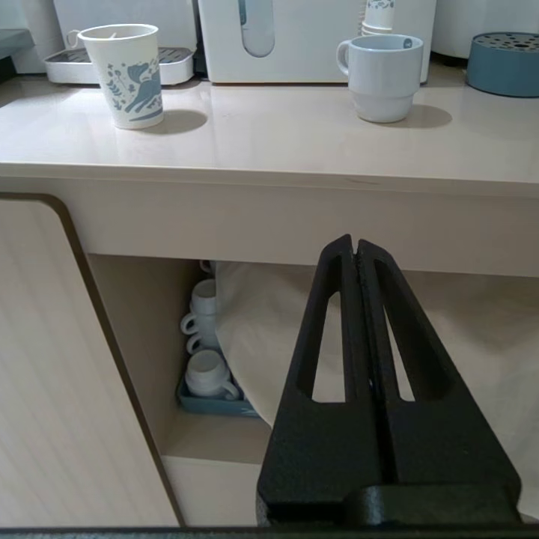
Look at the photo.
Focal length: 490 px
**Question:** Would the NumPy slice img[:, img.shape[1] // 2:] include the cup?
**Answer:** yes

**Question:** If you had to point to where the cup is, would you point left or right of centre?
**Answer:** right

